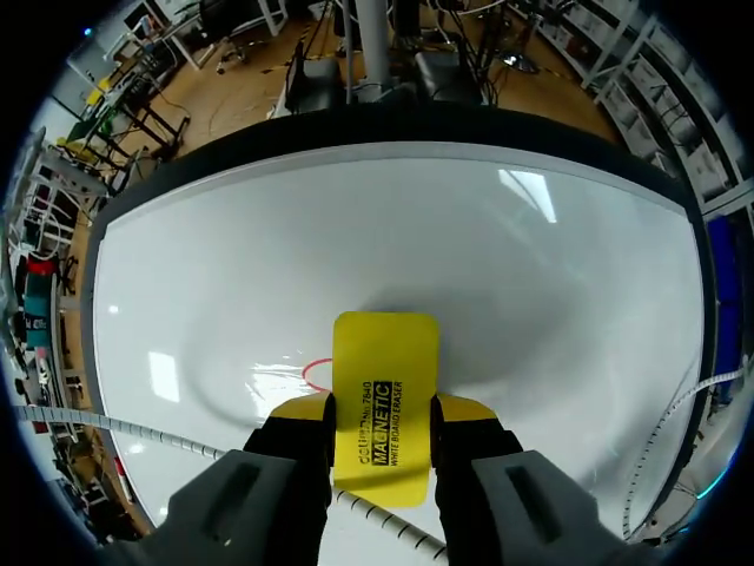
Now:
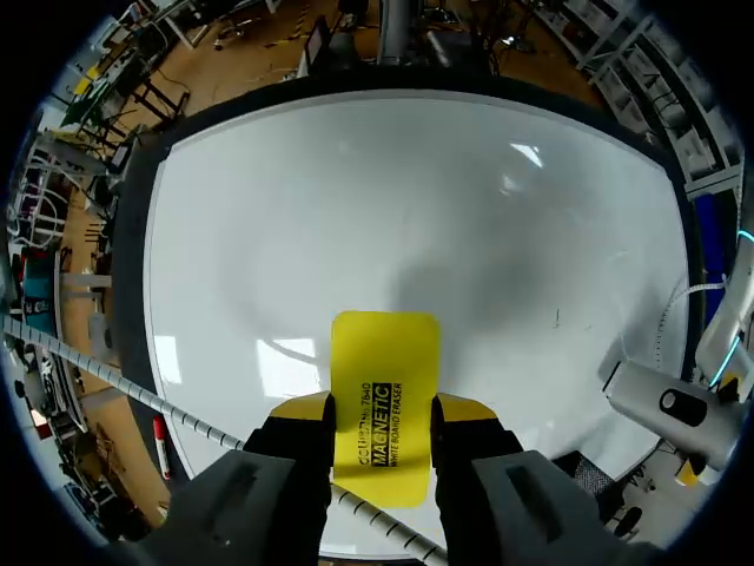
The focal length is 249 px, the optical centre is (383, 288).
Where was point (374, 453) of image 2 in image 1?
moved
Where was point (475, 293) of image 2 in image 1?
hidden
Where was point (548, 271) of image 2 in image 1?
hidden
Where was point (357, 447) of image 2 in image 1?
moved
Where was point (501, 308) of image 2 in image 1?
hidden
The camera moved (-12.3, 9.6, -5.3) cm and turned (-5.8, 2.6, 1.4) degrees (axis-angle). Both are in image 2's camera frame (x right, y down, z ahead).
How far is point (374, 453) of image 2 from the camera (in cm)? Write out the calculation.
Match in image 1: it moved, so can't triangulate
Depth by eye ≈ 9.3 cm
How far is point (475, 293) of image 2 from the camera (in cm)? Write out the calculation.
Match in image 1: hidden, so can't triangulate
Depth by eye ≈ 19.3 cm
